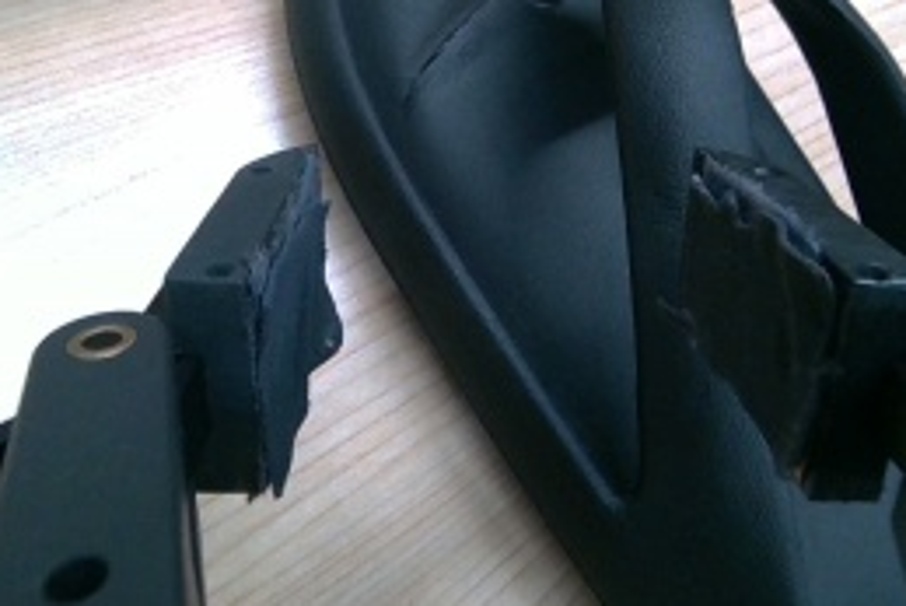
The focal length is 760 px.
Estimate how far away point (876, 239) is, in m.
0.079
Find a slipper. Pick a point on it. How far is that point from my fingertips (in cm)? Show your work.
Where the fingertips would meet: at (499, 239), depth ≈ 11.2 cm
Slipper: at (526, 75), depth ≈ 18.3 cm
Forward = object depth - fingertip depth = 18.3 - 11.2 = 7.1 cm
Right of the fingertips ≈ 1.3 cm
Down from the fingertips ≈ -3.5 cm
Distance = √(forward² + right² + down²) = √(7.1² + 1.3² + (-3.5)²) = 8.0 cm
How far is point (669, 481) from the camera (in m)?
0.133
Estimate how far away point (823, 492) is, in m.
0.079
